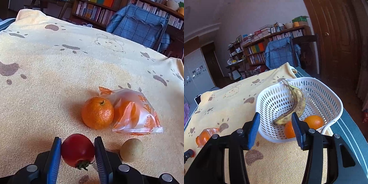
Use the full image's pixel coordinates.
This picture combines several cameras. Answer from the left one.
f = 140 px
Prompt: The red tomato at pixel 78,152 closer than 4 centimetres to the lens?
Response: No.

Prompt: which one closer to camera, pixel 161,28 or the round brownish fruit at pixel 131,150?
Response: The round brownish fruit at pixel 131,150.

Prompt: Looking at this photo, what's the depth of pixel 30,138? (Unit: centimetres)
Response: 13.7 centimetres.

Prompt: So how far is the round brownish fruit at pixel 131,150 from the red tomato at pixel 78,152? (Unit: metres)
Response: 0.069 metres.

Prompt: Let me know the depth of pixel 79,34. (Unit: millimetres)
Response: 415 millimetres.

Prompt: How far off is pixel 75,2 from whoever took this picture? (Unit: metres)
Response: 1.891 metres.

